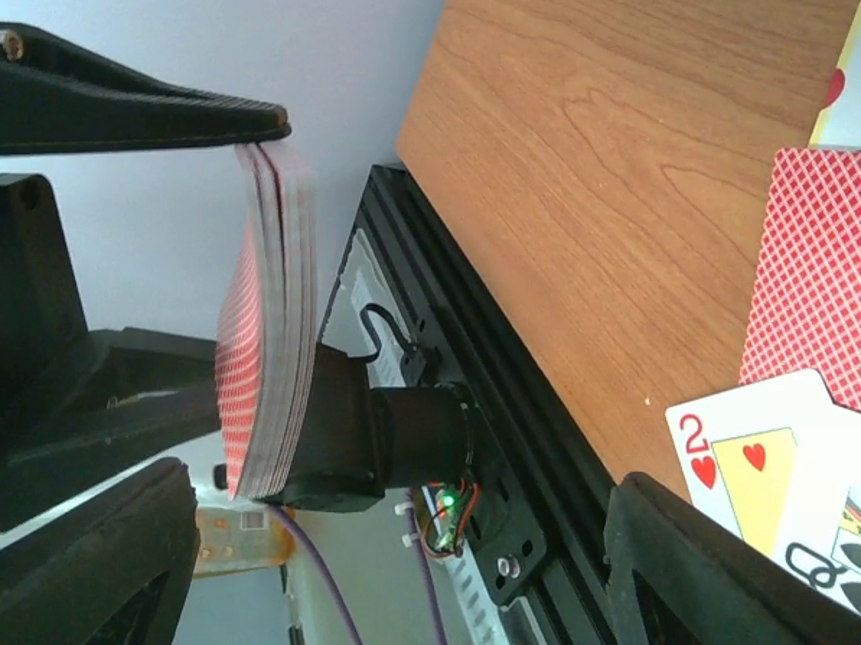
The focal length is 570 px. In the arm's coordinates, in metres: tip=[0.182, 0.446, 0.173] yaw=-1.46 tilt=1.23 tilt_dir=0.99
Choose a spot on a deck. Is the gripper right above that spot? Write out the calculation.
Deck: pixel (271, 328)
Where the gripper would land: right of the image
Gap right in the image ≈ -0.004 m
Gap up in the image ≈ 0.028 m
Image right, in the arm's axes = (cos(yaw), sin(yaw)) = (cos(-1.46), sin(-1.46)) = (0.111, -0.994)
Image up, in the arm's axes = (-sin(yaw), cos(yaw)) = (0.994, 0.111)
Move = gap right * image right + gap up * image up = -0.004 * (0.111, -0.994) + 0.028 * (0.994, 0.111) = (0.027, 0.007) m
New position = tip + move = (0.182, 0.446) + (0.027, 0.007) = (0.209, 0.453) m
Distance to move = sqrt(0.027^2 + 0.007^2) = 0.028 m
Lined up (within 0.02 m)? 0.028 >= 0.02, so no
